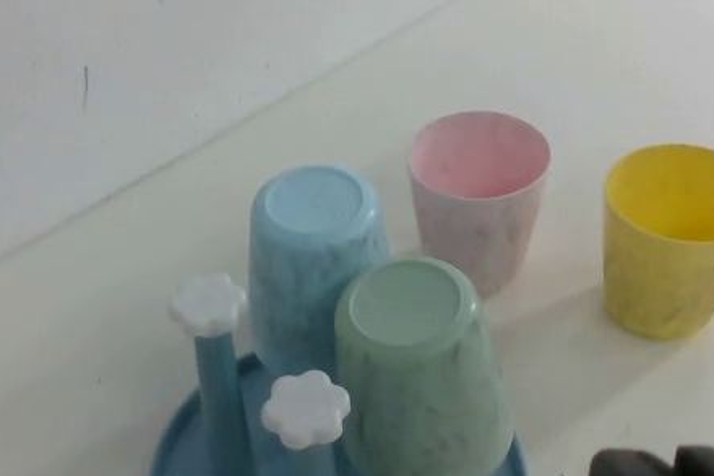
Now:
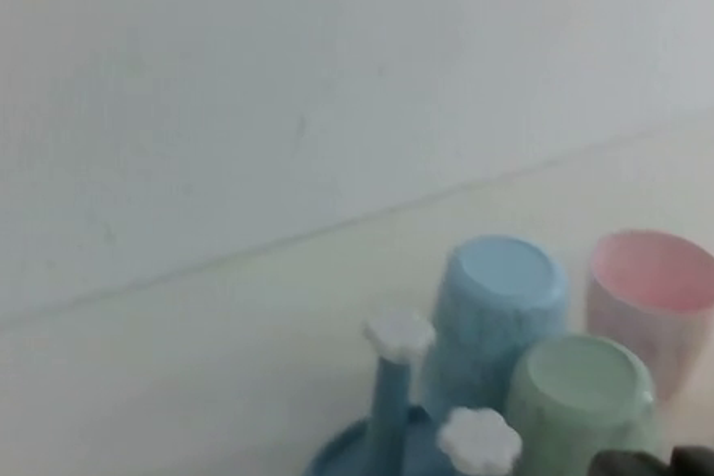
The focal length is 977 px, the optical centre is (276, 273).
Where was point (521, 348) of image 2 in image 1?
[343, 284]
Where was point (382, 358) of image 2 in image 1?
[196, 336]
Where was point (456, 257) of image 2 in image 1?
[261, 202]
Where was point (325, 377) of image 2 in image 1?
[161, 337]
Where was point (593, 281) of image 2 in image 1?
[415, 182]
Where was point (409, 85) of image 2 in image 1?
out of view
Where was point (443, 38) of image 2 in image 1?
out of view
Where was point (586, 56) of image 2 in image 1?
out of view
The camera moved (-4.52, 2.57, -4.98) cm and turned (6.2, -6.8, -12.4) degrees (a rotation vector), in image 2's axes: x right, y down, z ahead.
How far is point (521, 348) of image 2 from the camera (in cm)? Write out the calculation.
Match in image 1: (343, 284)
Lens distortion: small
Corrected for the turn = (343, 284) rotated by (-6.2, 6.8, 12.4) degrees = (446, 418)
Shift in x = 446 - 521 = -75 px
Pixels from centre = 446 - 276 = 170 px
Depth = (focal length * move right - pixels from centre * move ahead) / shift = (977 * (-4.52) - 170 * (-4.98)) / (-75) = (-4416.04 - (-846.6)) / (-75) = -3569.44 / (-75) = 47.6 cm
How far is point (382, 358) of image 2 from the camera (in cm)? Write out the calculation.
Match in image 1: (196, 336)
Lens distortion: small
Corrected for the turn = (196, 336) rotated by (-6.2, 6.8, 12.4) degrees = (288, 436)
Shift in x = 288 - 382 = -94 px
Pixels from centre = 288 - 276 = 12 px
Depth = (focal length * move right - pixels from centre * move ahead) / shift = (977 * (-4.52) - 12 * (-4.98)) / (-94) = (-4416.04 - (-59.76)) / (-94) = -4356.28 / (-94) = 46.3 cm
